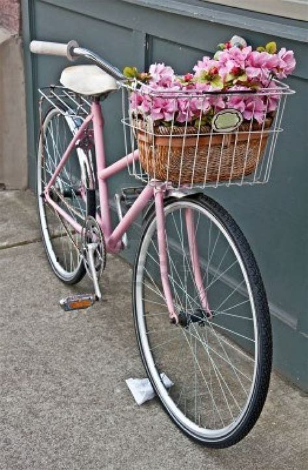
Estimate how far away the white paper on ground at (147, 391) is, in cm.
308.4
